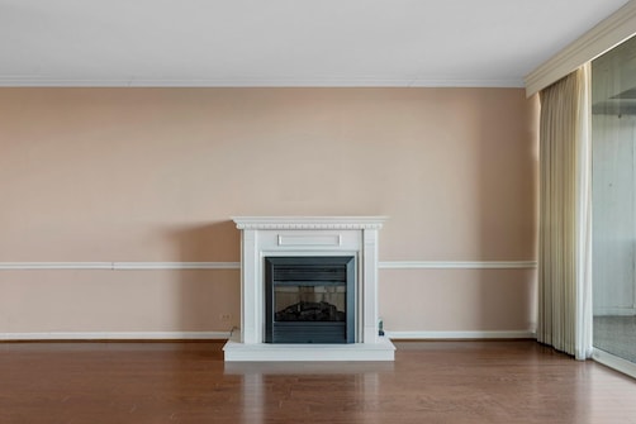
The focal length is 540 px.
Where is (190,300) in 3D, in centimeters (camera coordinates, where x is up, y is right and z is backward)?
(-92, -132, -555)

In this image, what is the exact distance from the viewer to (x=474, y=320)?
5.66m

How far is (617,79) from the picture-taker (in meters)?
4.46

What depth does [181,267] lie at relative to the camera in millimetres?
5561

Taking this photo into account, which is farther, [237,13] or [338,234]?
[338,234]

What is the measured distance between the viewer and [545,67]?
17.1ft

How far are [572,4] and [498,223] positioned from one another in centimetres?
246

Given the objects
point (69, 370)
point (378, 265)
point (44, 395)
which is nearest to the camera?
point (44, 395)

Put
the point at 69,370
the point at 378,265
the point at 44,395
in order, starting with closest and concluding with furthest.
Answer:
the point at 44,395 → the point at 69,370 → the point at 378,265

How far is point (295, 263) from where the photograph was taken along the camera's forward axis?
5029mm

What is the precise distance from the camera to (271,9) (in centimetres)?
382

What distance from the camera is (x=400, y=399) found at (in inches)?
144

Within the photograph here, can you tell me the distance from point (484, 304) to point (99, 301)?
400 cm

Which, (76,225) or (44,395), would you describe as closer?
(44,395)

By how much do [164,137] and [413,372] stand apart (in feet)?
11.1

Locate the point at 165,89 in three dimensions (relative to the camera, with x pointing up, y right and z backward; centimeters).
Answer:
(127, -159, -564)

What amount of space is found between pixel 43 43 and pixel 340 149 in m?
2.85

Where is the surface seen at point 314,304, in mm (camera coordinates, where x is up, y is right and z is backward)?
(-869, -30, -5046)

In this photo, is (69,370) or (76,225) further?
(76,225)

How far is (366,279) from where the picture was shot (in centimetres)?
501

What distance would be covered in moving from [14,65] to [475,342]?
5.24m

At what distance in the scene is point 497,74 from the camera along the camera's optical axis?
548 centimetres

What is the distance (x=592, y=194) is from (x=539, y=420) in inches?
92.0
